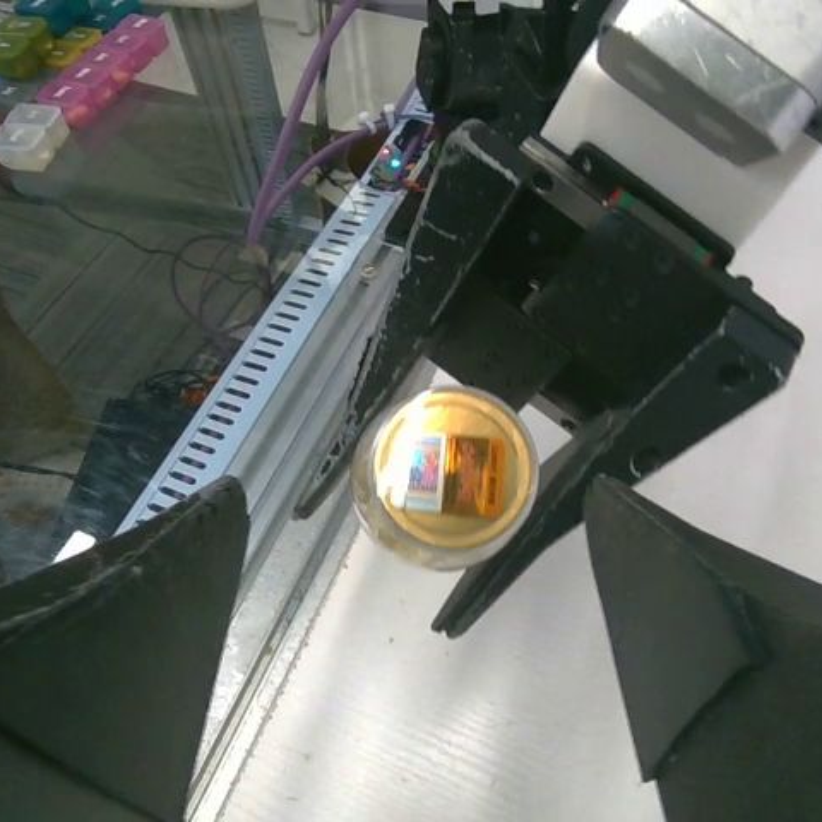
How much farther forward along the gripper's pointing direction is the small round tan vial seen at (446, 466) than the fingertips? 0.6 cm in the pointing direction.
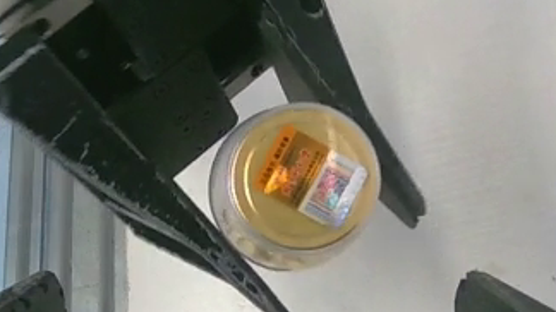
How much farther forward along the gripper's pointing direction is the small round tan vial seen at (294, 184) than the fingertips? 3.2 cm in the pointing direction.
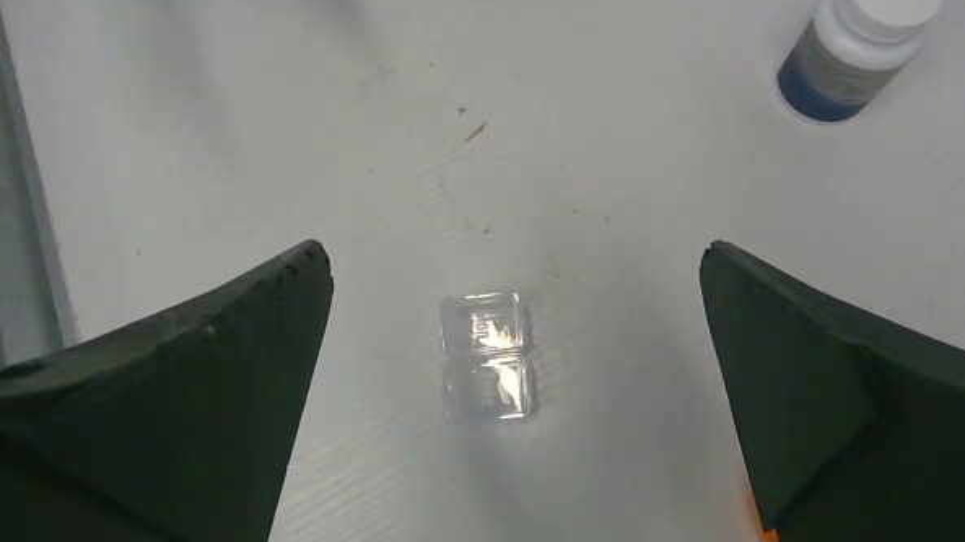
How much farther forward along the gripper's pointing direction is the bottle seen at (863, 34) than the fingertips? 14.3 cm in the pointing direction.
